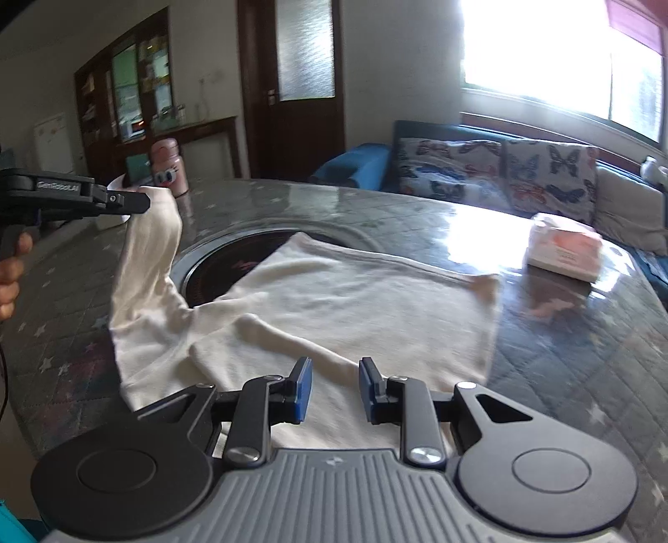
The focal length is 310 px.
the spot at pixel [234, 300] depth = 0.3 metres
farther from viewpoint the spot at pixel [587, 217] vs the spot at pixel [279, 138] = the spot at pixel [279, 138]
the spot at pixel [174, 115] depth beyond the spot at pixel [448, 170] = 0.6 metres
measured depth of the spot at pixel [499, 157] = 1.5 metres
the spot at pixel [414, 164] distance to camera = 1.6 metres
line length the spot at pixel [279, 138] to the spot at pixel [234, 300] = 2.4 metres
range the spot at pixel [499, 157] to the spot at pixel [448, 170] = 0.3 metres
